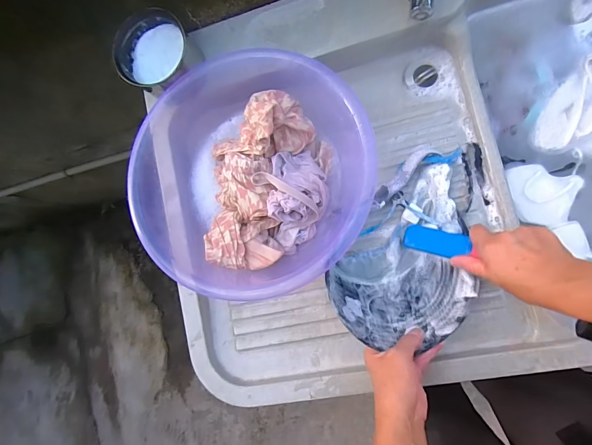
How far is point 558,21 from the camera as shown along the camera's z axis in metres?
0.560

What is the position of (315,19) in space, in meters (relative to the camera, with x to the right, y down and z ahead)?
(0.028, -0.295, 0.505)

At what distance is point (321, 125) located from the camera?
1.688 ft

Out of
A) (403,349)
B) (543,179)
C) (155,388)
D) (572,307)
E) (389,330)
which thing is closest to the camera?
(572,307)

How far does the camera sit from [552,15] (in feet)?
1.842

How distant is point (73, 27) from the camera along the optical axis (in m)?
0.486

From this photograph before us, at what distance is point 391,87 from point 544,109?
0.827 ft

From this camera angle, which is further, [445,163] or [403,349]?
[445,163]

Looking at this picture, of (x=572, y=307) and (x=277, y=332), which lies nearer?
(x=572, y=307)

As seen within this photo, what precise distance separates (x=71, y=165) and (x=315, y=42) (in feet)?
2.569

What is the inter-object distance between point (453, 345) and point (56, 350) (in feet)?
4.929

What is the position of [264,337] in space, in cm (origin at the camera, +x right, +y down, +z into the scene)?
(-4.7, 16.9, 51.2)

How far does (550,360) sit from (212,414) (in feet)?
3.878

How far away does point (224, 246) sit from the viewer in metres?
0.470

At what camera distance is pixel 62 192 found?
119.2 centimetres

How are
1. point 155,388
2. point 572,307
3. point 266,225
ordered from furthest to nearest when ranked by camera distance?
1. point 155,388
2. point 266,225
3. point 572,307

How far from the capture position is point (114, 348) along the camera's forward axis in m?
1.346

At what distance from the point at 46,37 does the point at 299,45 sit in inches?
14.08

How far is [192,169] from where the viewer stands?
0.552 meters

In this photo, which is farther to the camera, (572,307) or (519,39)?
(519,39)

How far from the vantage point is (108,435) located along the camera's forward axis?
134.6cm

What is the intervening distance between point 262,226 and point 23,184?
971mm

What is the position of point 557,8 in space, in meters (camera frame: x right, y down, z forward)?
(0.422, -0.344, 0.560)
